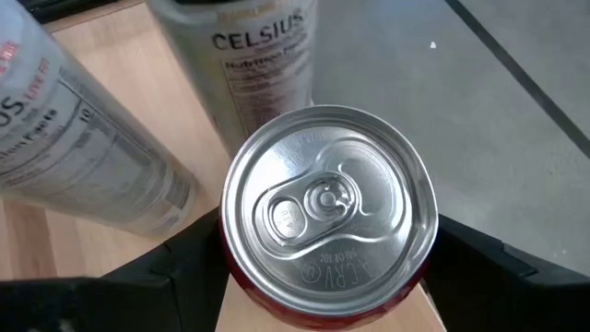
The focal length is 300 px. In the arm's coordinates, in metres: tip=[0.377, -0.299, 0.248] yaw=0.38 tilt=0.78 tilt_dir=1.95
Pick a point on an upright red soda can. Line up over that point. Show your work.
Upright red soda can: pixel (327, 217)
Where the gripper would land: (329, 216)
Gap right in the picture ~ -0.004 m
Gap up in the picture ~ -0.007 m
Picture right, in the arm's axes = (cos(yaw), sin(yaw)) = (cos(0.38), sin(0.38)) = (0.929, 0.371)
Picture up, in the arm's axes = (-sin(yaw), cos(yaw)) = (-0.371, 0.929)
Move = gap right * picture right + gap up * picture up = -0.004 * (0.929, 0.371) + (-0.007) * (-0.371, 0.929) = (-0.001, -0.008) m
Goal = tip + move = (0.377, -0.299) + (-0.001, -0.008) = (0.376, -0.307) m
Distance to move = sqrt((-0.001)**2 + (-0.008)**2) = 0.008 m
Already lined up (within 0.02 m)? 0.008 < 0.02, so yes
